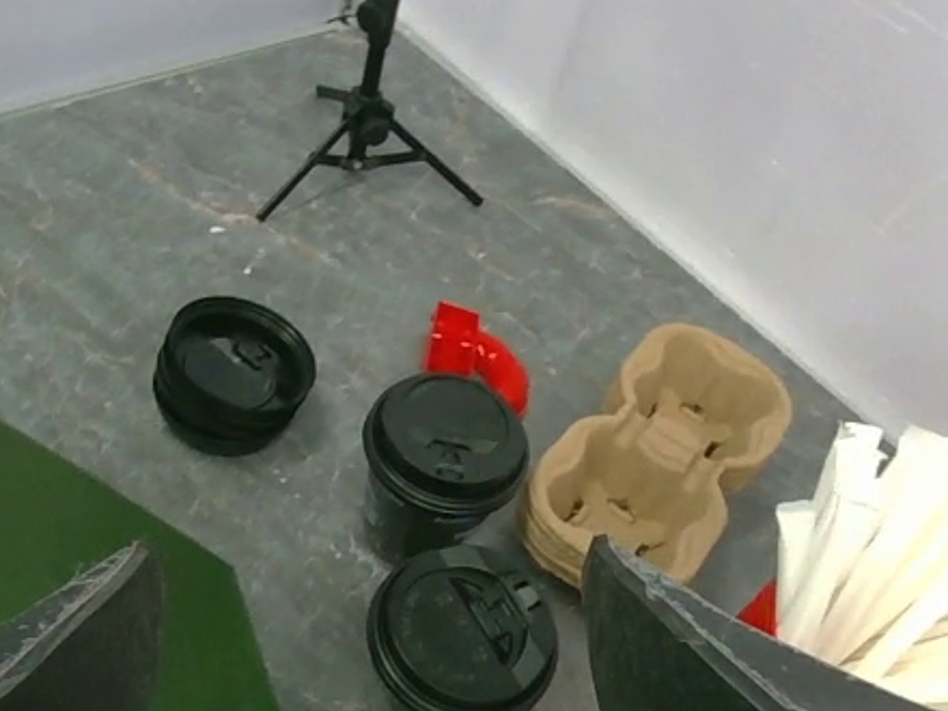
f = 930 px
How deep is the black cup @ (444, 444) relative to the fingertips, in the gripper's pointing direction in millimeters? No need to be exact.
about 234 mm
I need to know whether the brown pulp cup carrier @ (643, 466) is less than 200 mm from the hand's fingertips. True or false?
false
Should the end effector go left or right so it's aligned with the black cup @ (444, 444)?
right
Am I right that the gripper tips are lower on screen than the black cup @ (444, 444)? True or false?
true
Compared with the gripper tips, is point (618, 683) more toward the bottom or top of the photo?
bottom
